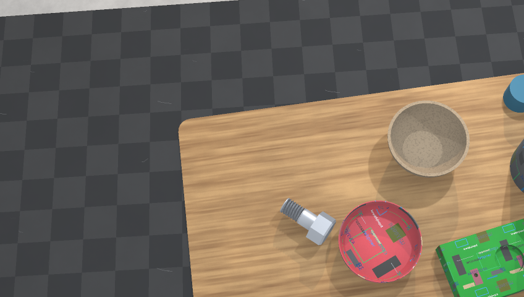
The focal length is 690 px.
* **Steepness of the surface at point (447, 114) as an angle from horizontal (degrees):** 75
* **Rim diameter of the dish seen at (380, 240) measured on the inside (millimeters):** 91
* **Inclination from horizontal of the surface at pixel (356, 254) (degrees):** 0
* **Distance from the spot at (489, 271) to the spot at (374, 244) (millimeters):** 128
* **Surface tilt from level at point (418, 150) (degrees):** 0
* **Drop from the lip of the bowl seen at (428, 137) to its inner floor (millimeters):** 39
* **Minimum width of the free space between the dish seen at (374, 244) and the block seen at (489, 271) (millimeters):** 19
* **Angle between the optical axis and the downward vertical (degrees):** 20
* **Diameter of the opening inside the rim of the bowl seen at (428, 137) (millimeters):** 86
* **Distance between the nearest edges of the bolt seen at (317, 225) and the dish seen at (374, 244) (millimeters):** 8
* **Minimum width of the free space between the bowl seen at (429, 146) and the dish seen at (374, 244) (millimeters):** 39
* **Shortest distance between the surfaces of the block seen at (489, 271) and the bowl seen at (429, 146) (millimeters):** 72
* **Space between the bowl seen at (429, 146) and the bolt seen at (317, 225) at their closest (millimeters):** 95
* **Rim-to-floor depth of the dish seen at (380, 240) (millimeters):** 20
